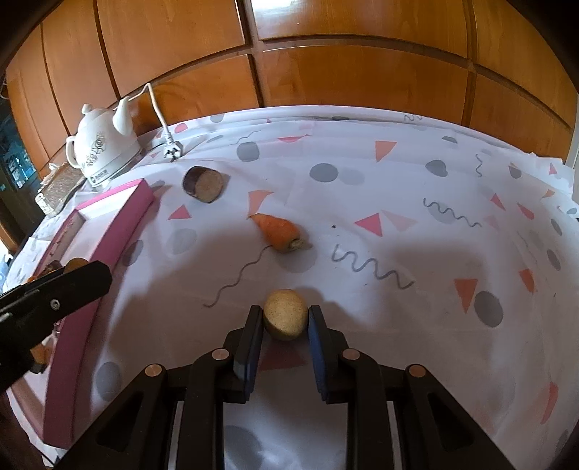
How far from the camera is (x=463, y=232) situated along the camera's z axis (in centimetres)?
15.2

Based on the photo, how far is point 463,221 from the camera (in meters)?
0.159

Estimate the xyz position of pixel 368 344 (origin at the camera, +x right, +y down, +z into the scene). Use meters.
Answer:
(0.048, 0.052, 0.112)

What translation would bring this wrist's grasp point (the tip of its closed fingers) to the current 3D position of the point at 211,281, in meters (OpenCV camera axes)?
(-0.053, -0.016, 0.023)

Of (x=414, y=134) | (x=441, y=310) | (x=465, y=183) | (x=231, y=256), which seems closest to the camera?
(x=441, y=310)

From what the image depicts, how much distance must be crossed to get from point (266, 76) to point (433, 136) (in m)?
0.297

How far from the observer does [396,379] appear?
0.213 ft

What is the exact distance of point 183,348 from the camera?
0.120 meters

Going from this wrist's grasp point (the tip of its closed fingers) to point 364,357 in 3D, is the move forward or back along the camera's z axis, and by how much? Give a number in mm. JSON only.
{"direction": "back", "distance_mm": 54}

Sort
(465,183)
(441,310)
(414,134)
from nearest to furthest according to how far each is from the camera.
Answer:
(441,310), (465,183), (414,134)

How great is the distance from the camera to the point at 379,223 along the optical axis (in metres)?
0.172

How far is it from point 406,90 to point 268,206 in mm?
321

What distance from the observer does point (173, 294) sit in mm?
147

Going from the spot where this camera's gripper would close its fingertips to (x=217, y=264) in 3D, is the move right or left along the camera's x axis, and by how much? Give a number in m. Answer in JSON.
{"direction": "left", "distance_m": 0.051}

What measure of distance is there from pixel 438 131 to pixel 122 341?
0.479m

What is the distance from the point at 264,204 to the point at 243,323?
0.111 meters

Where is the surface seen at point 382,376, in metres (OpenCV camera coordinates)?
(0.034, 0.043, 0.063)

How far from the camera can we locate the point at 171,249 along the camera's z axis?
177 mm

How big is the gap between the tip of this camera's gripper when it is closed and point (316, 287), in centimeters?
2.7

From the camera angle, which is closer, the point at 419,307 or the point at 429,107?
the point at 419,307

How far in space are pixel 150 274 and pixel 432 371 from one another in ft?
0.699

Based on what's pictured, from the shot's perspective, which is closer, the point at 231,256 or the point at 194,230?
the point at 231,256

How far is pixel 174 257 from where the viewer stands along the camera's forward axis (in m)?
0.171

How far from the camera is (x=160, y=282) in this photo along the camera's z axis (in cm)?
15.5

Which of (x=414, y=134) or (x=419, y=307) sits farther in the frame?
(x=414, y=134)

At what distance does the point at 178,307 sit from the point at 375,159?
0.799ft

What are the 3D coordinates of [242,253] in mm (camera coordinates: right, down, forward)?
(-31, 1, 167)
